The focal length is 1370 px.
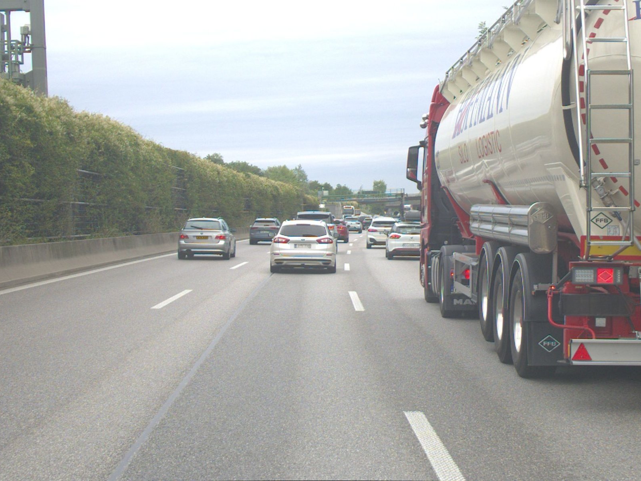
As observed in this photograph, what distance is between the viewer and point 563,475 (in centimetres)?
822

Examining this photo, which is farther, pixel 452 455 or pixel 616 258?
pixel 616 258

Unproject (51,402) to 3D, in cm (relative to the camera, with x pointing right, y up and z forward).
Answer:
(-221, -132, 1124)

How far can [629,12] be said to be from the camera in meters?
9.79

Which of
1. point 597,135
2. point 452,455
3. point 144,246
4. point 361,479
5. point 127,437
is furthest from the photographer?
point 144,246

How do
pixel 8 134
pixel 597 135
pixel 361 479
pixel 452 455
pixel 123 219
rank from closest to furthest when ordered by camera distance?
pixel 361 479, pixel 452 455, pixel 597 135, pixel 8 134, pixel 123 219

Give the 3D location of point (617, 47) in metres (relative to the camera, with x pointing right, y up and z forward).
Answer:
(2.06, 1.33, 9.54)

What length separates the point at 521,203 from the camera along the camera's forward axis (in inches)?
594

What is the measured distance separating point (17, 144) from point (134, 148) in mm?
15627

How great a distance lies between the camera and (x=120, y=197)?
46.5m

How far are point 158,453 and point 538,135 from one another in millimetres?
5373

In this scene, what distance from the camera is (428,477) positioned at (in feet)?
27.0

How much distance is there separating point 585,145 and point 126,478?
14.8 ft

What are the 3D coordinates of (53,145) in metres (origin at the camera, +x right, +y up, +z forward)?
(-6.93, 2.46, 35.60)

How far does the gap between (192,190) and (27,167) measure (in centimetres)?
3523

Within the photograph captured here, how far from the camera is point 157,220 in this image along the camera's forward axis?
5502cm

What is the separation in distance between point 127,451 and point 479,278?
9979 mm

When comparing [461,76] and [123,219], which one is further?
[123,219]

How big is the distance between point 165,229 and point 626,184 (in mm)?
46962

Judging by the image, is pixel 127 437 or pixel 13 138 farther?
pixel 13 138

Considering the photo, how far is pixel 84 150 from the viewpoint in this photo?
3864 cm

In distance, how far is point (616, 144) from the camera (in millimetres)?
10109

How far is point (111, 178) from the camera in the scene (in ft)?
150
